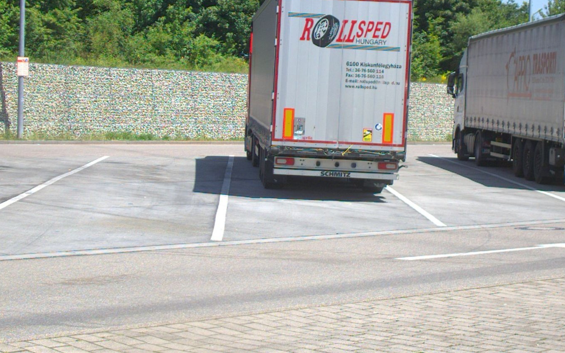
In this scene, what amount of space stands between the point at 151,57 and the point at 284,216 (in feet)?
111

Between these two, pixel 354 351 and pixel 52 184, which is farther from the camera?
pixel 52 184

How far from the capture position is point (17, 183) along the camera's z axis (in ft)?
89.8

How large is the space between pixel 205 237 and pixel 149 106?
1317 inches

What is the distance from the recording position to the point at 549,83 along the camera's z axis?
116 ft

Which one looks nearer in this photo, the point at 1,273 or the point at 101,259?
the point at 1,273

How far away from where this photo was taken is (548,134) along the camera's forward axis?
35.2 m

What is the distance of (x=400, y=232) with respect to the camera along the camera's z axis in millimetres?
21215

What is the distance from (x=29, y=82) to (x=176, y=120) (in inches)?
261

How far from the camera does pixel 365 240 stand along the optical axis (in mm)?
19538

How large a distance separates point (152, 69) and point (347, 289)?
4006 centimetres

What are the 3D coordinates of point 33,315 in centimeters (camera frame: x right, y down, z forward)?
(-193, 106, 1108)

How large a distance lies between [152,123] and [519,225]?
3026 cm

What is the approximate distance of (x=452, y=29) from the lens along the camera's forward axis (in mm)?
70074

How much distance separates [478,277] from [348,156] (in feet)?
52.0

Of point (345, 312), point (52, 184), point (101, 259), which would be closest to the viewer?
point (345, 312)

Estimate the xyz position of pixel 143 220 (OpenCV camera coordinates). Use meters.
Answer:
(-2.08, 0.65, 21.51)

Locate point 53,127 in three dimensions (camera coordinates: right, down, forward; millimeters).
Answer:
(-7866, -1674, 49053)

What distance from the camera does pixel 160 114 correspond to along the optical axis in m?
52.8

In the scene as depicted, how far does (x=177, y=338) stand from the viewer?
9215 mm

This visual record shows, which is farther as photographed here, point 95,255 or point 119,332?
point 95,255

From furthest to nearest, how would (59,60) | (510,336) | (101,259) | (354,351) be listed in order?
(59,60) > (101,259) > (510,336) > (354,351)

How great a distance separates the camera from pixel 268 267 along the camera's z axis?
1539 cm
